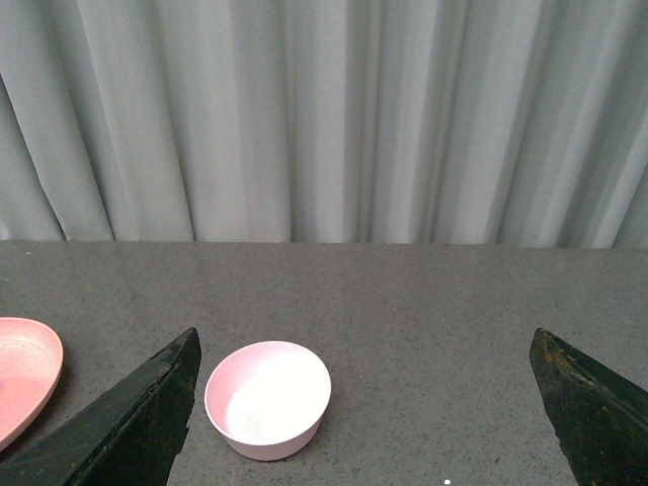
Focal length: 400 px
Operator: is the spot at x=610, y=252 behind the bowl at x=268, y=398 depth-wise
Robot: Yes.
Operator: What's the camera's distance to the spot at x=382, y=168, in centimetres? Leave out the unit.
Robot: 69.6
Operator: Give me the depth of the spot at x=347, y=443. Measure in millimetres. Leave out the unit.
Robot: 391
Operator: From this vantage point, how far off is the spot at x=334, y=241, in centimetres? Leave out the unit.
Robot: 74.2
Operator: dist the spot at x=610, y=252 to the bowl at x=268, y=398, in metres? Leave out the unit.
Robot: 0.645
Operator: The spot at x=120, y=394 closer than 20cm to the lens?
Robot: Yes.
